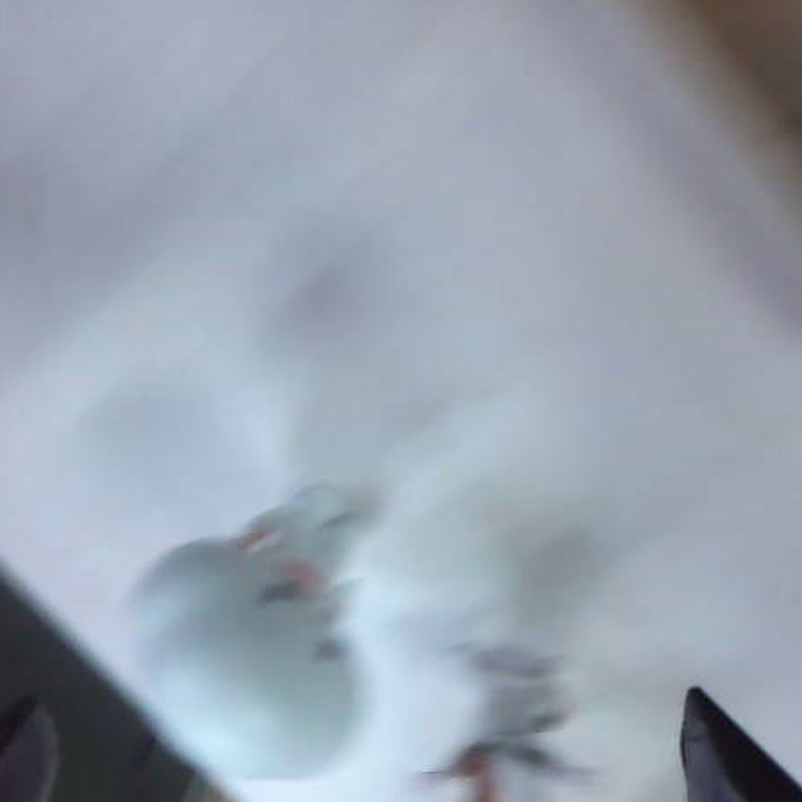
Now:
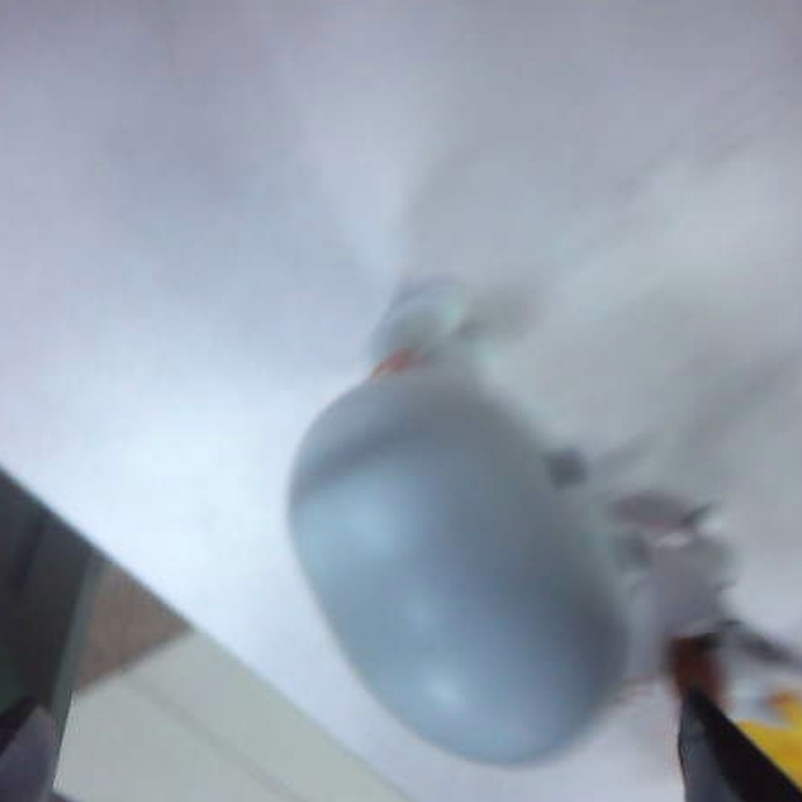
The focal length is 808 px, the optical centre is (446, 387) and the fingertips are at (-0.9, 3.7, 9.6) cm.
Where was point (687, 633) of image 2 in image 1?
[480, 741]
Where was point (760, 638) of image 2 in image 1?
[534, 746]
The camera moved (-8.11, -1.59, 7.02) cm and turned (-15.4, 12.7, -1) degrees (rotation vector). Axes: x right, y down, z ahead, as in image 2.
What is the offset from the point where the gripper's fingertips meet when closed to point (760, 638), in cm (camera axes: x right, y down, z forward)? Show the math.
Match in image 1: (534, 746)
Lens distortion: small
Corrected for the turn = (534, 746) rotated by (15.4, -12.7, 1) degrees = (349, 508)
Disparity in x = 349 − 760 = -411 px
Pixels from centre = 349 − 446 = -97 px
Depth = (focal length × move right − pixels from centre × move ahead) / disparity = (808 × (-8.11) − (-97) × 7.02) / (-411) = (-6552.88 − (-680.94)) / (-411) = -5871.94 / (-411) = 14.3 cm
Right of the camera = (x − centre x) × depth / focal length = (760 − 446) × 14.3 / 808 = 5.6 cm
Down from the camera = (y − centre y) × depth / focal length = (638 − 387) × 14.3 / 808 = 4.4 cm
From the fingertips = (right, down, depth) − fingertips = (5.6, 4.4, 14.3) − (-0.9, 3.7, 9.6) = (6.5, 0.7, 4.7) cm
Between the fingers? no
